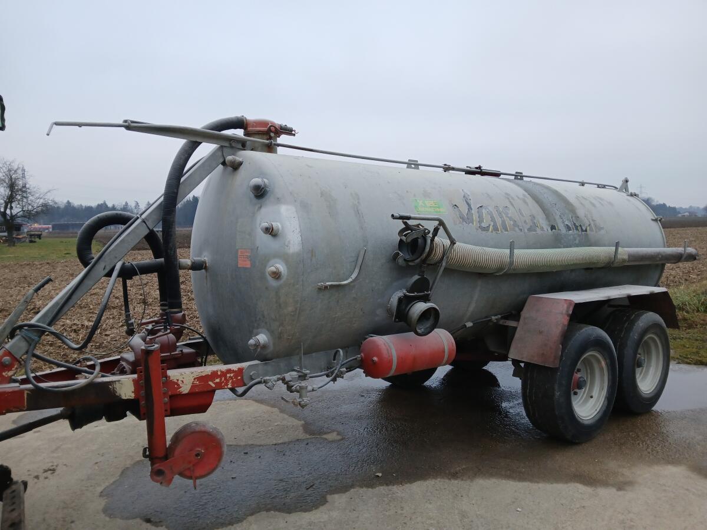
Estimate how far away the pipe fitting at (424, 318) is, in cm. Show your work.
Opposite edges: (422, 301), (422, 336)
True span: about 22.3 cm
Span in the image = 336 - 301 = 35 px
Focal length: about 530 px
Distance = focal length * true span / span in the image = 530 * 22.3 / 35 = 337.7 cm
